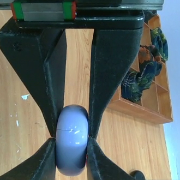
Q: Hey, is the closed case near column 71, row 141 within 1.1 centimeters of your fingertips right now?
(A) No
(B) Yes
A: A
